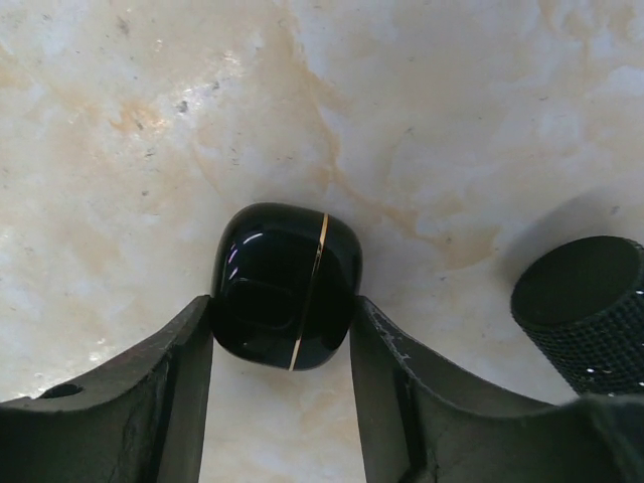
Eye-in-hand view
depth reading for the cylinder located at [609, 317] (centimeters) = 11.6
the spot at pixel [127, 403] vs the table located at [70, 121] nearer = spot at pixel [127, 403]
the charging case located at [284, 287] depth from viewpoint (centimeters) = 12.8
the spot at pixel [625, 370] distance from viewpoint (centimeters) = 12.3
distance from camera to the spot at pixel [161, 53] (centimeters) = 12.4
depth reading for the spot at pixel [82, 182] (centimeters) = 13.7
